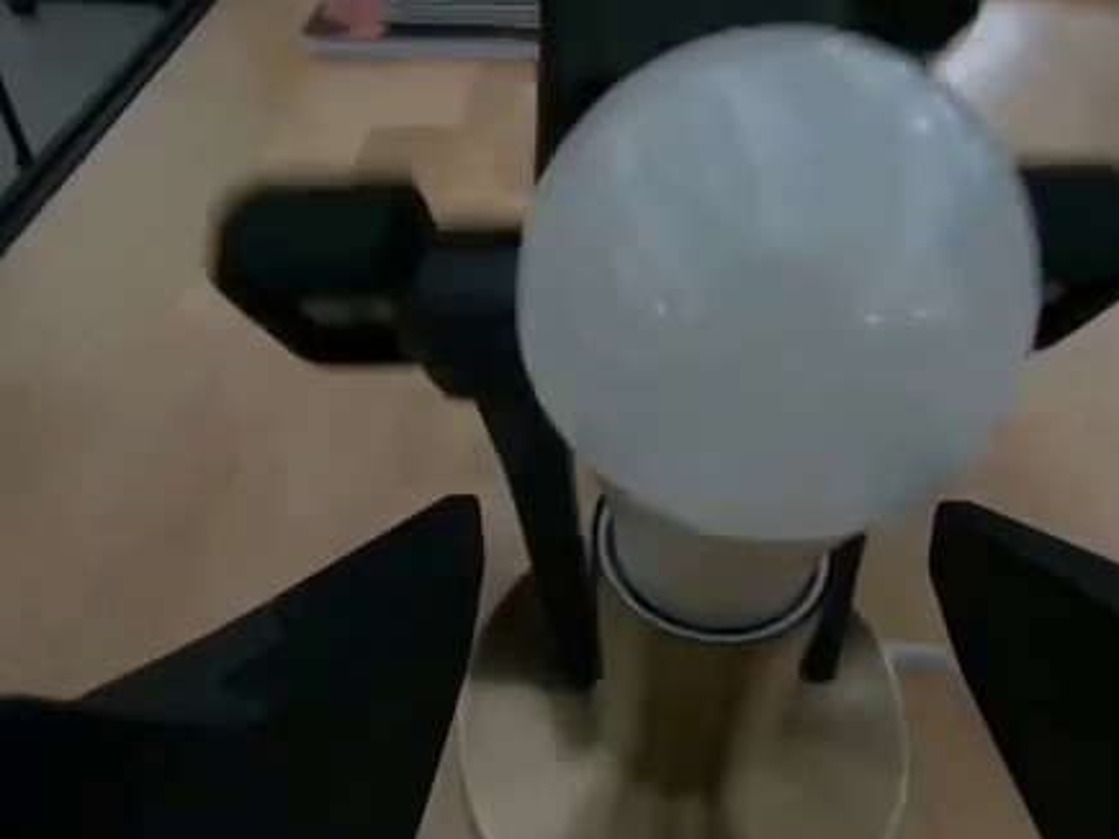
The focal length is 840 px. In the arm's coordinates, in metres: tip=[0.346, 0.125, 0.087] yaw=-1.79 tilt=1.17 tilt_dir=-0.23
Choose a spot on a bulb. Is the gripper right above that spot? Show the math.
Bulb: pixel (773, 281)
Where the gripper would land: (690, 649)
Offset right in the image ≈ 0.003 m
Offset up in the image ≈ 0.000 m
Image right, in the arm's axes = (cos(yaw), sin(yaw)) = (cos(-1.79), sin(-1.79)) = (-0.217, -0.976)
Image up, in the arm's axes = (-sin(yaw), cos(yaw)) = (0.976, -0.217)
Move = offset right · image right + offset up · image up = 0.003 · (-0.217, -0.976) + 0.000 · (0.976, -0.217) = (-0.001, -0.003) m
New position = tip + move = (0.346, 0.125) + (-0.001, -0.003) = (0.345, 0.122) m
Length of the move = √((-0.001)² + (-0.003)²) = 0.003 m
Lined up (within 0.02 m)? 0.003 < 0.02, so yes
